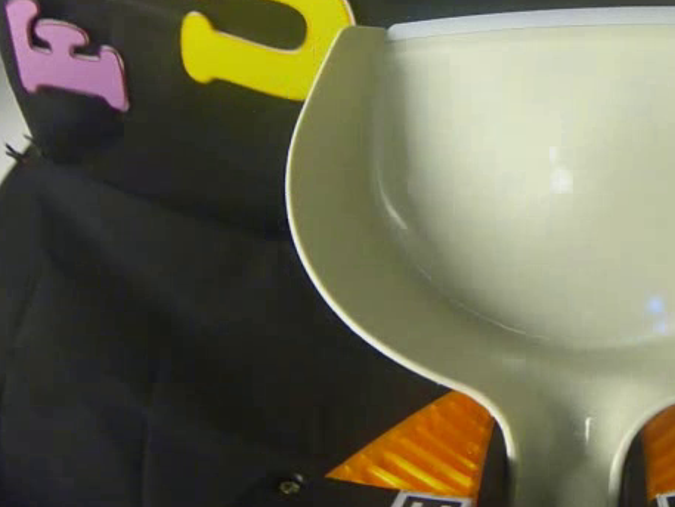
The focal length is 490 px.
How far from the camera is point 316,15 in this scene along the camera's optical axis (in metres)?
0.562

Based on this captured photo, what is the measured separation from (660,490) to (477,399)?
0.176 feet

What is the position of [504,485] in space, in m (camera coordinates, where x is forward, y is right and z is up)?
(0.092, 0.029, -0.060)

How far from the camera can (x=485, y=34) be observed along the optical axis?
0.516 ft

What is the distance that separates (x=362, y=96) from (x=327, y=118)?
0.021 m

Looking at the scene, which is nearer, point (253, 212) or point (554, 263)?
point (554, 263)

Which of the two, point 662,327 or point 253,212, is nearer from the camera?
point 662,327

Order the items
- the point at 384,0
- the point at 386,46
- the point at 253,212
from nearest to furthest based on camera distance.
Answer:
1. the point at 386,46
2. the point at 384,0
3. the point at 253,212

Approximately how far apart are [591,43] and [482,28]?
0.146ft

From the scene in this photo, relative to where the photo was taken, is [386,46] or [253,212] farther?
[253,212]

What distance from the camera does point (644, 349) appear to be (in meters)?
0.122

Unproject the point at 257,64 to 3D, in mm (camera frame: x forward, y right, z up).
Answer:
(666, -144, 300)

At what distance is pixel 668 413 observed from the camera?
0.097 m

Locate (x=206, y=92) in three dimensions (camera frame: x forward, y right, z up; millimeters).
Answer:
(748, -247, 276)

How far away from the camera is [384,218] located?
0.183 m

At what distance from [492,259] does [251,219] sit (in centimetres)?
88.3

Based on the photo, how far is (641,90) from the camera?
5.01 inches

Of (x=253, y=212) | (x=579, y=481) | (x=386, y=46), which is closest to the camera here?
(x=579, y=481)

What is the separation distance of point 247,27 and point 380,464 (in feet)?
2.181

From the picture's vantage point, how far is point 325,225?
6.67 inches

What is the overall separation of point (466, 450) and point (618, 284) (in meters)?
0.082

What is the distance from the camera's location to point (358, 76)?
0.610ft

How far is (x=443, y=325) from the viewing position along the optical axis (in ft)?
0.502
